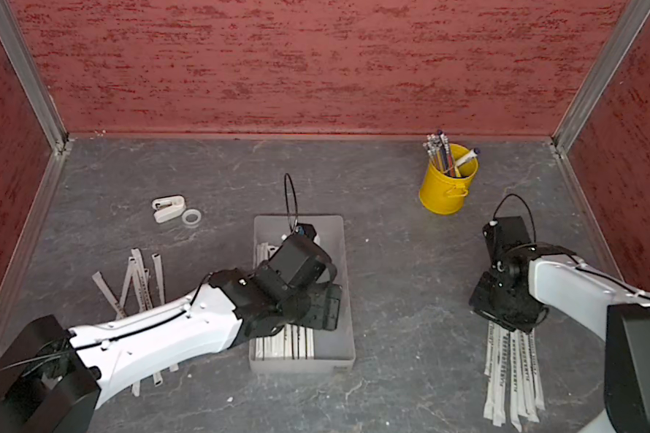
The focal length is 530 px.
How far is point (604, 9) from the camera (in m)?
1.021
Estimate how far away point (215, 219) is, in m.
1.092
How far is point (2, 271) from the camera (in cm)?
105.4
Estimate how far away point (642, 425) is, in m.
0.469
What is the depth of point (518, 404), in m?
0.855
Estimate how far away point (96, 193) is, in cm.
113.1
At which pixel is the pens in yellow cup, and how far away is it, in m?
(437, 143), 0.976 m
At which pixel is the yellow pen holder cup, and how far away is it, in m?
(443, 193), 1.045 m
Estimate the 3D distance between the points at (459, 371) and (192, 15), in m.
0.808
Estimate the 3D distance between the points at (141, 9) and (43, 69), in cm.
28.1
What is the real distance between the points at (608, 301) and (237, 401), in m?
0.568
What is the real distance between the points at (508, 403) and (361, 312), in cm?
27.4
